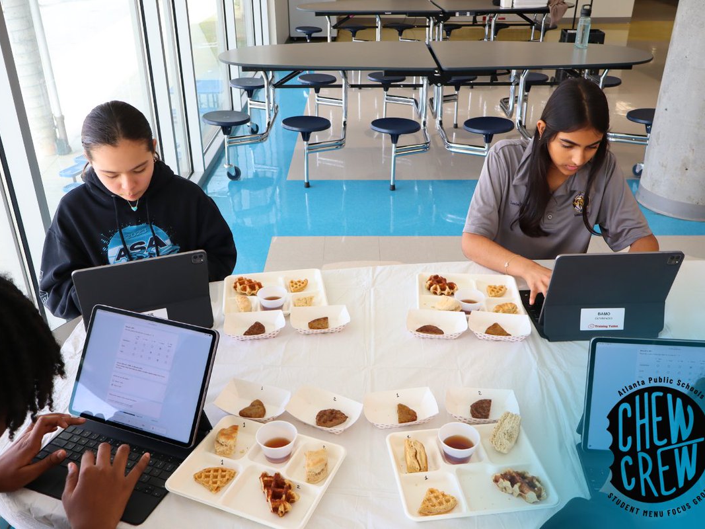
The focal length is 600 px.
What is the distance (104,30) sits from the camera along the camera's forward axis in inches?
123

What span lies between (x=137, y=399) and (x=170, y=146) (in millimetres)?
3205

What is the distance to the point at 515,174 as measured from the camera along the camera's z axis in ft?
6.78

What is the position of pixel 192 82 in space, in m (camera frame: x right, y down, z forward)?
(-1.28, -1.46, 4.78)

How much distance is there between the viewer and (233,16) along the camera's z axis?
6.27m

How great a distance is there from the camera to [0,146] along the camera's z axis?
2038 millimetres

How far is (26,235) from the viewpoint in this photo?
223cm

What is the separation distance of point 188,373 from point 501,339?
83cm

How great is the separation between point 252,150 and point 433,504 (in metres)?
4.76

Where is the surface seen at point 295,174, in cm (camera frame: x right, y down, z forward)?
(-47, -74, 489)

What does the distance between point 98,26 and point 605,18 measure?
10.2m

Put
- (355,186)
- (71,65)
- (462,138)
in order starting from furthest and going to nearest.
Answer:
(462,138)
(355,186)
(71,65)

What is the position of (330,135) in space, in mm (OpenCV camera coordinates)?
(-209, -1229, 5706)

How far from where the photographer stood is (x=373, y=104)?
6.68 m

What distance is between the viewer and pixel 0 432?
1041mm

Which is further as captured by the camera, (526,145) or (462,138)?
(462,138)

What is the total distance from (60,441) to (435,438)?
0.79 meters

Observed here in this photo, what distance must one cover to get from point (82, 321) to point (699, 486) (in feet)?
4.81

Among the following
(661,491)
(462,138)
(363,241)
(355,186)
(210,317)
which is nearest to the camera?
(661,491)

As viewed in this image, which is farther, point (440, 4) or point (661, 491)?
point (440, 4)

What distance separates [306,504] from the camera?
112 centimetres

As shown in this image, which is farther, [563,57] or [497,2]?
[497,2]

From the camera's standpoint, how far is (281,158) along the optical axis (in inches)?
207
